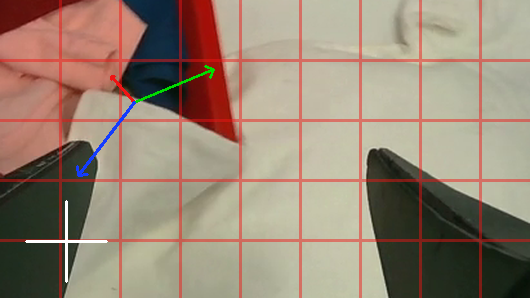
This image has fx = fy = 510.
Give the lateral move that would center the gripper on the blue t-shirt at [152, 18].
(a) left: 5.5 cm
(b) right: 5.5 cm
a
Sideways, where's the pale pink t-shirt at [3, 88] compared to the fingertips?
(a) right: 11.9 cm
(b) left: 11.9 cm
b
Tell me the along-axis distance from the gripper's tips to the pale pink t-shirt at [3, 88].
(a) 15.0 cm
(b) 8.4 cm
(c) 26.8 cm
b
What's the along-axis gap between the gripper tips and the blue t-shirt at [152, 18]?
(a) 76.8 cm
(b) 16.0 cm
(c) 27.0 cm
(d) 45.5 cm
b
